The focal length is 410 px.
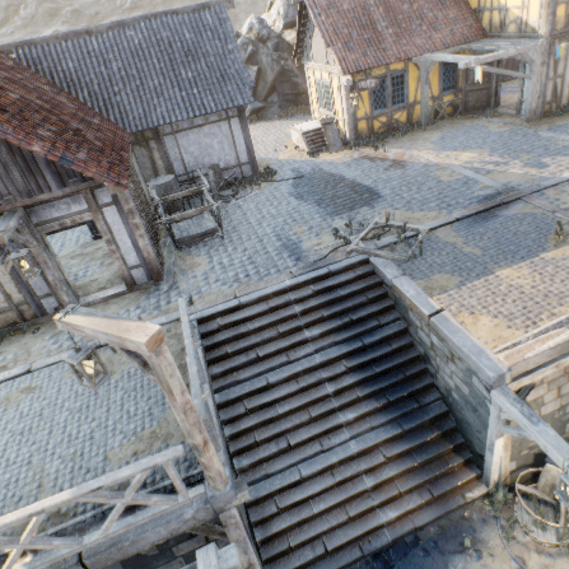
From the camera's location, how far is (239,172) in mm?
15362

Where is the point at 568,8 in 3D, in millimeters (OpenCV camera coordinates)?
(9848, -9594, 12960)

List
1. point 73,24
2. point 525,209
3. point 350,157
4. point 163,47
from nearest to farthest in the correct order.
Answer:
point 525,209 < point 163,47 < point 350,157 < point 73,24

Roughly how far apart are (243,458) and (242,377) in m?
1.54

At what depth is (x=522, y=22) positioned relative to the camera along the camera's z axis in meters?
13.8

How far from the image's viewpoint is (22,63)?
12443 millimetres

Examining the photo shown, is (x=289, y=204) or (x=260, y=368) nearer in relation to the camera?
(x=260, y=368)

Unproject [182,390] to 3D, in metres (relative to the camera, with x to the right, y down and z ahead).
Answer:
(-1.19, 1.20, 4.95)

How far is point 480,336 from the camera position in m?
7.41

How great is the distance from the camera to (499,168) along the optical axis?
1242cm

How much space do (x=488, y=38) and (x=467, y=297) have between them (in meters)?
13.0

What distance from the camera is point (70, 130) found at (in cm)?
944

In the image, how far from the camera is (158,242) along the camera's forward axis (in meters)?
12.3

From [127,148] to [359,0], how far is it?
441 inches

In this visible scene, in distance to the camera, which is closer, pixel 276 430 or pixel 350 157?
pixel 276 430

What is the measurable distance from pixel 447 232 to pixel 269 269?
4.64 m

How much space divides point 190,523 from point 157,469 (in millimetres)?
947

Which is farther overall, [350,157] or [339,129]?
[339,129]

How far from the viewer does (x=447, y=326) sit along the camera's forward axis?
7.73 metres

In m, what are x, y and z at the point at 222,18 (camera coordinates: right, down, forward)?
(-2.18, -9.34, 13.33)

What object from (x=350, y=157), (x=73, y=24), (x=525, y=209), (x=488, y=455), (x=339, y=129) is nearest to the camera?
(x=488, y=455)

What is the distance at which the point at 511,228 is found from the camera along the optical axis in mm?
9836

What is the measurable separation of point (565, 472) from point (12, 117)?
11.4 meters
